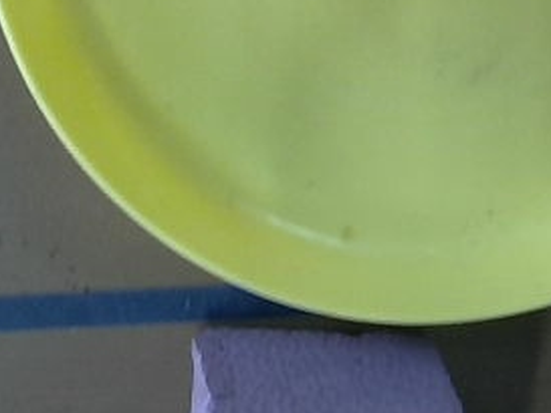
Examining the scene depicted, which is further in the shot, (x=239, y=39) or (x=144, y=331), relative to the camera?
(x=144, y=331)

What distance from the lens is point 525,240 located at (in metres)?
0.215

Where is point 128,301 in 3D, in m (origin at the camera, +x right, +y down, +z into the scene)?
(-0.036, 0.023, 0.226)

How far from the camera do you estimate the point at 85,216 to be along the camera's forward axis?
0.216 m

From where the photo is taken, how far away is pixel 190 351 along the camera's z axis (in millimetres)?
235

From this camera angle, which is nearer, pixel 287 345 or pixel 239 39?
pixel 239 39

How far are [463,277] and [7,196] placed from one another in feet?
0.348

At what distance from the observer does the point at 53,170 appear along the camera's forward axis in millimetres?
211

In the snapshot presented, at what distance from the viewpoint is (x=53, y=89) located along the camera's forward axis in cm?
17.8

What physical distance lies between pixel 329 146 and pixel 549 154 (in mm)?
51

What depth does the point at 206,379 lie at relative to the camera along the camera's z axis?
207mm

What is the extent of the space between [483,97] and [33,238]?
108 mm

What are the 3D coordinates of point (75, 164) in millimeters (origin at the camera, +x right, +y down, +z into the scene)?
(-46, -10, 211)

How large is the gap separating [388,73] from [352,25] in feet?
0.045

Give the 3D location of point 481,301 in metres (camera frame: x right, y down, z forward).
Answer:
(0.046, 0.021, 0.211)

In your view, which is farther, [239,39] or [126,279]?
[126,279]

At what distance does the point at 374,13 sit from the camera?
201mm

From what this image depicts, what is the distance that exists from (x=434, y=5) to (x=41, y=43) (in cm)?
8.3

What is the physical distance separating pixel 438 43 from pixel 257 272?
6.4 centimetres

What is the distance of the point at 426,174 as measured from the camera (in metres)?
0.214

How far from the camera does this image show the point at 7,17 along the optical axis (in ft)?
0.563
